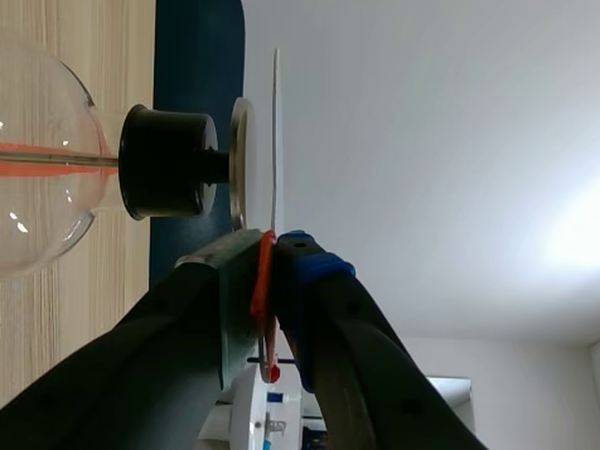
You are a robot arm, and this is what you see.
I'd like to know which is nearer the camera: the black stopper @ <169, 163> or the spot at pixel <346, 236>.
The black stopper @ <169, 163>
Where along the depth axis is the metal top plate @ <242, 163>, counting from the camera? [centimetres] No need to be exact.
15 centimetres
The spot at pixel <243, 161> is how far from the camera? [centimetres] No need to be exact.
15 centimetres
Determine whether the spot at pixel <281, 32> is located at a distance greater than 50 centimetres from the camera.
Yes
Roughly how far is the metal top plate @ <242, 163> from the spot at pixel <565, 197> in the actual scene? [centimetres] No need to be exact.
152 centimetres
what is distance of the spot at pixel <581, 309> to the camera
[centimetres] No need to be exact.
209 centimetres
